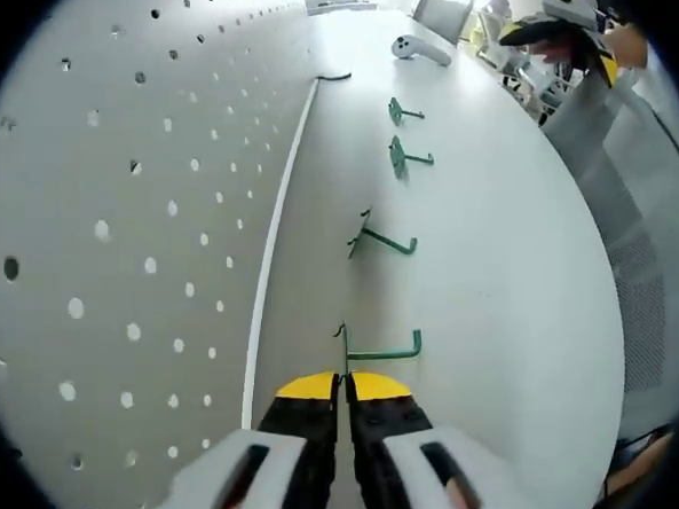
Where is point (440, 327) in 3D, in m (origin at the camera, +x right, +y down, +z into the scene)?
(0.067, 0.048, 0.145)

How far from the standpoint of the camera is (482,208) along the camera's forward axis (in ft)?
0.600

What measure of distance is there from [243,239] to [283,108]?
14.4 centimetres

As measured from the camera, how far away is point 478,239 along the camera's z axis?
6.72 inches

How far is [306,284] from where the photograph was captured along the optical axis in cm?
17.1

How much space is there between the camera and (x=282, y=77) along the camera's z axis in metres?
0.187

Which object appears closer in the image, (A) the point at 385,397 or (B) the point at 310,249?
(A) the point at 385,397

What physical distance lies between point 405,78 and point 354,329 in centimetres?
38.9

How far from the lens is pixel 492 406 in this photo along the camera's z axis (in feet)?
0.373

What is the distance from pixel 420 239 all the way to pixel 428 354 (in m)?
0.085

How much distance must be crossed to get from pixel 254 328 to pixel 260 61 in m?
0.204

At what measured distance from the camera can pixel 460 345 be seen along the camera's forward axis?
5.42 inches

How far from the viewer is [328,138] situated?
0.246 metres

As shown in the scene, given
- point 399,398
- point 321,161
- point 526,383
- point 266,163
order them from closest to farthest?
point 399,398 → point 526,383 → point 266,163 → point 321,161

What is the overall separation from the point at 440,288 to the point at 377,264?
0.048m

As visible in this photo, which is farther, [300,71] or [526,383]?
[300,71]

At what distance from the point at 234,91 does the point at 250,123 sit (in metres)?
0.030

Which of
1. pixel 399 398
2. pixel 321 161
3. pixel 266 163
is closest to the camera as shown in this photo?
pixel 399 398

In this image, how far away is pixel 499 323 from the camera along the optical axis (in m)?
0.139

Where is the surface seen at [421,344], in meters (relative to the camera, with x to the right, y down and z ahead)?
(0.053, 0.058, 0.142)

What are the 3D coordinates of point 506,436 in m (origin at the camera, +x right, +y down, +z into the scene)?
(0.116, 0.124, 0.100)

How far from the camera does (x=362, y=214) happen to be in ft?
0.613

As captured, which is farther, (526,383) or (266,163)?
(266,163)
